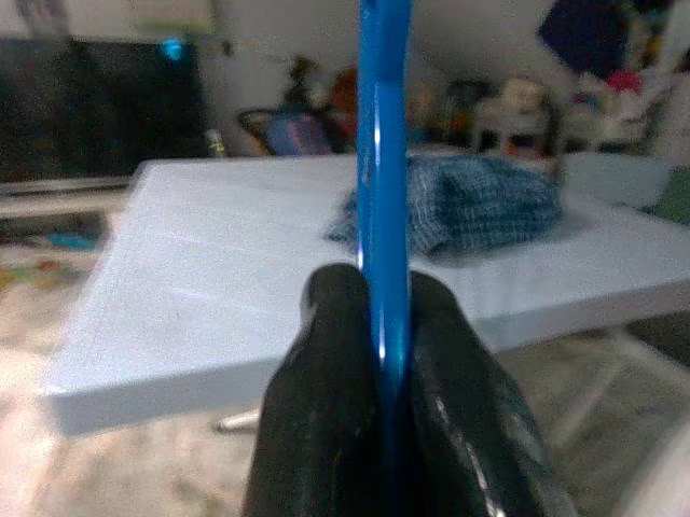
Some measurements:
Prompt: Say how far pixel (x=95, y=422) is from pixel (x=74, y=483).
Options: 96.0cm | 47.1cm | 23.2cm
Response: 96.0cm

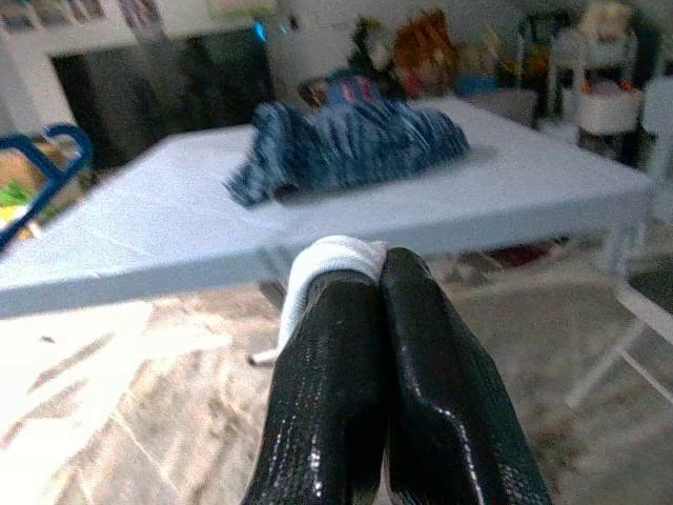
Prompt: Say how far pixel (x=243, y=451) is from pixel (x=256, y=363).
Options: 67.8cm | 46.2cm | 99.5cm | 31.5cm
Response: 31.5cm

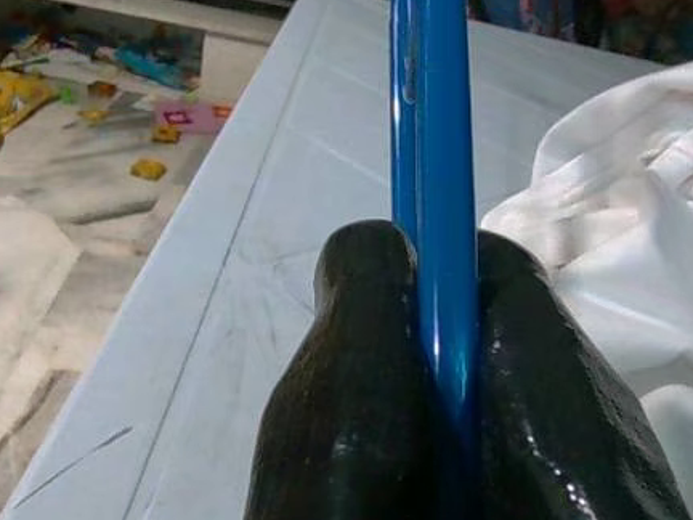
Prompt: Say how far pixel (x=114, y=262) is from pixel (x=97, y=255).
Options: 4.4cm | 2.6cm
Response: 4.4cm

